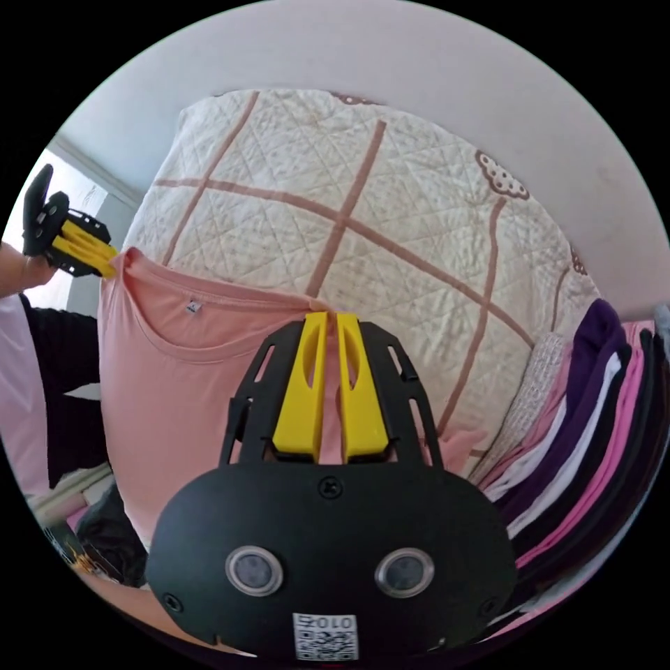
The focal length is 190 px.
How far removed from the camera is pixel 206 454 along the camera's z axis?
181mm

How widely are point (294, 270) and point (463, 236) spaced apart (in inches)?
8.02

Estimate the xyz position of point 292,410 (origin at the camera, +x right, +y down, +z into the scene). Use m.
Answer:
(-0.016, 0.025, 0.069)

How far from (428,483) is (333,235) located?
202 millimetres

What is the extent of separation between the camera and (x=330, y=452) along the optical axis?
186 mm

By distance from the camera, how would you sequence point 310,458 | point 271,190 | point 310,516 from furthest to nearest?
point 271,190
point 310,458
point 310,516

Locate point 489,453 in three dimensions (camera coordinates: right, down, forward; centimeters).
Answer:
(22.3, 16.0, 20.2)

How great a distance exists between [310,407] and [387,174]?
0.839ft

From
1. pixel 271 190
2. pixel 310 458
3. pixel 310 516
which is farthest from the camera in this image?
pixel 271 190

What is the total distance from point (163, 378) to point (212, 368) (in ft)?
0.25

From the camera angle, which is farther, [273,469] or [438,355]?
[438,355]

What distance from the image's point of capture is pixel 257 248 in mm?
177

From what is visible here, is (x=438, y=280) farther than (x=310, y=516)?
Yes

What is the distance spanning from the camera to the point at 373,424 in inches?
2.60

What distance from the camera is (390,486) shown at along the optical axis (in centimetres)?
4.5

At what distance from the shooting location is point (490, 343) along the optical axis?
19.3 cm

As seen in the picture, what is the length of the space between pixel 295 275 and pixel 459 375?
207 millimetres

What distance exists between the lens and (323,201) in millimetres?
174

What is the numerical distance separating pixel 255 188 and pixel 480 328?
306 mm

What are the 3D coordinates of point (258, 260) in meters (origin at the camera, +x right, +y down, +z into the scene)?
(-0.078, -0.083, 0.178)

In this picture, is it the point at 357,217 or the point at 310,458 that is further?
the point at 357,217

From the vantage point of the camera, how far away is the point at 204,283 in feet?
0.58

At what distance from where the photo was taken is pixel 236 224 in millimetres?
173
